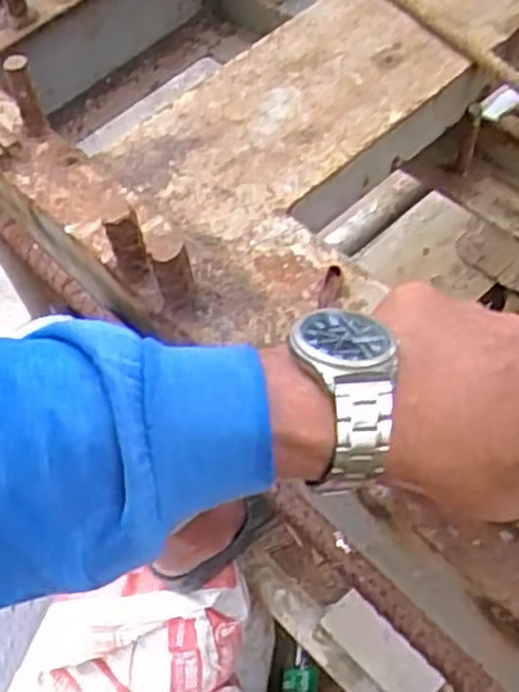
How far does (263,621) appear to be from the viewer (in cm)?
115.3

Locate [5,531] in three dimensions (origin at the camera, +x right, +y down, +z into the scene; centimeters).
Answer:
(-8.2, 6.0, 25.0)

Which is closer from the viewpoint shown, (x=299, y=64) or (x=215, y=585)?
(x=299, y=64)

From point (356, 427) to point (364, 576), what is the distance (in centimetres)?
15.4

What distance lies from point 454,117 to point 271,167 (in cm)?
15.7

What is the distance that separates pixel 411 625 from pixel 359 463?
14.8 cm

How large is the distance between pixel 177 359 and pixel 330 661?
0.716 metres

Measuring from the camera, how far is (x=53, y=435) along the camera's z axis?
0.246 meters

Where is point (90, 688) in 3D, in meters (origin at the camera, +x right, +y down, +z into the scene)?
(-0.222, 0.450, 1.005)

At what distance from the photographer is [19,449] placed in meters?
0.244

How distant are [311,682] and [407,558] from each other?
0.851 meters

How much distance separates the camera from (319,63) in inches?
22.83

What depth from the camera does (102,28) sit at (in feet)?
2.386

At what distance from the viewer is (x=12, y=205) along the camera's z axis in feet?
1.846

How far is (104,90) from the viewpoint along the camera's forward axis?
75.6 centimetres

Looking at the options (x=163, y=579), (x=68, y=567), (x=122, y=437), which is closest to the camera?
(x=122, y=437)

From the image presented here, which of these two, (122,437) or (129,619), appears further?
(129,619)

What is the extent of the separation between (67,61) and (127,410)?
0.556 metres

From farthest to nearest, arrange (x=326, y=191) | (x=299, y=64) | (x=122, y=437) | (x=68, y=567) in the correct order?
1. (x=299, y=64)
2. (x=326, y=191)
3. (x=68, y=567)
4. (x=122, y=437)

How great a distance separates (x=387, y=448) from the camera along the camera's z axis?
26.0 centimetres

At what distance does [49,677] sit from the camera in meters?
1.009

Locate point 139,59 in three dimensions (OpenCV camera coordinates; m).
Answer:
(-0.115, -0.272, 0.775)

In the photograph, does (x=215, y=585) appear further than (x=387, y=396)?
Yes
